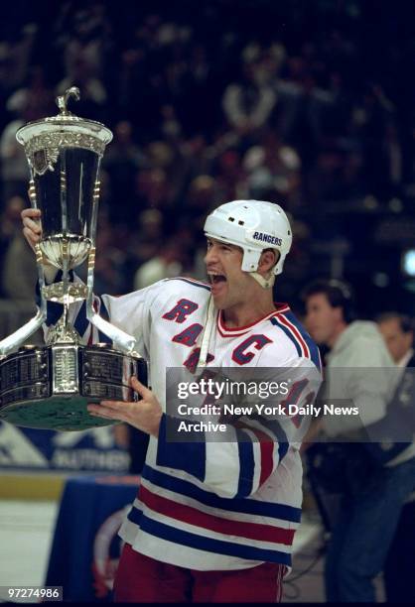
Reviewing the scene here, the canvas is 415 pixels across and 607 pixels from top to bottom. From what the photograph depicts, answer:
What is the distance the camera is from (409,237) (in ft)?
43.3

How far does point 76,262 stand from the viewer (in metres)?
5.82

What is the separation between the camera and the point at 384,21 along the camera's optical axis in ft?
38.1

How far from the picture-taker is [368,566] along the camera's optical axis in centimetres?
858

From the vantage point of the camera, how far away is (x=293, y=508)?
6091mm

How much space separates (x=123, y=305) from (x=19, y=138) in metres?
0.70

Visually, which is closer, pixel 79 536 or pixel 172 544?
pixel 172 544

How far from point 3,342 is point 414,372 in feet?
11.6

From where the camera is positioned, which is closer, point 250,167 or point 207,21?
point 207,21

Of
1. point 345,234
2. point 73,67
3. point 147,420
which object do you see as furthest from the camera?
point 345,234

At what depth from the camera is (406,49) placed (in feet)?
38.2

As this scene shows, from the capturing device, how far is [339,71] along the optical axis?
41.7ft

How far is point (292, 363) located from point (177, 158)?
9463 millimetres

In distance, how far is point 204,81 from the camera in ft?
44.0

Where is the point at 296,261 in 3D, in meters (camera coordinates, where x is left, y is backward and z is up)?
(-0.54, -13.39, 0.26)

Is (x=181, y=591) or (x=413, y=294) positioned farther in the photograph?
(x=413, y=294)

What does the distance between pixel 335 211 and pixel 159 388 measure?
306 inches

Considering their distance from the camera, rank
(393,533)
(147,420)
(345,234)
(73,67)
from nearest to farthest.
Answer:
(147,420) → (393,533) → (73,67) → (345,234)

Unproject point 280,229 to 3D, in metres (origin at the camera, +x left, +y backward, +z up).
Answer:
(-0.20, -6.13, 0.21)

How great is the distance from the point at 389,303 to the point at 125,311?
4.81m

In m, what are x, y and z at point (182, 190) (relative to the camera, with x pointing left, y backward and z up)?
(0.17, -15.22, 0.78)

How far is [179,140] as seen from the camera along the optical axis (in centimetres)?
1471

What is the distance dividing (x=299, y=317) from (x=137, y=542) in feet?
15.7
